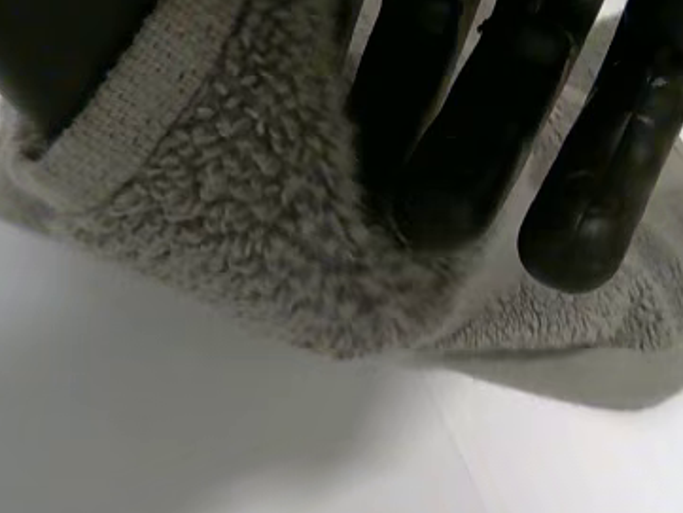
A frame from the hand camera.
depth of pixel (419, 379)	19.1 cm.
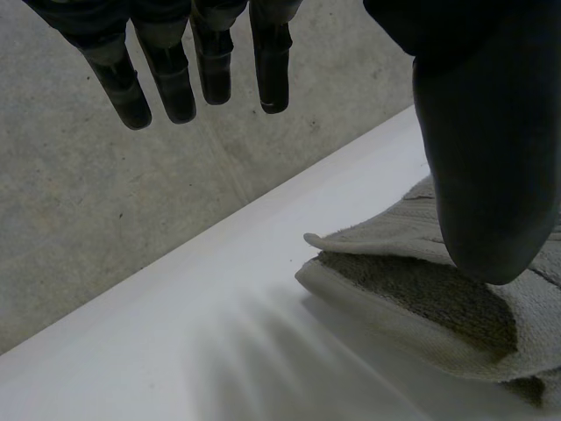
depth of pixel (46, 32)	52.4 cm.
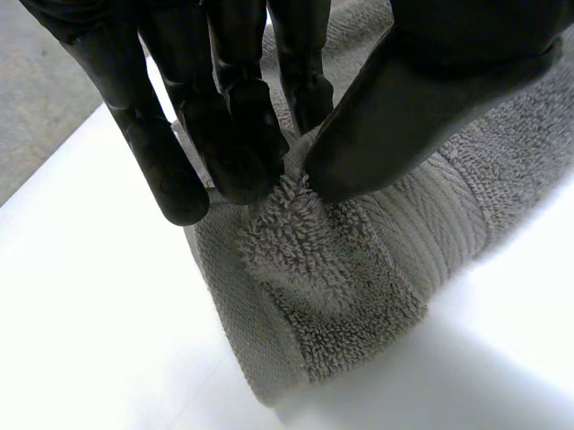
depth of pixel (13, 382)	28.8 cm.
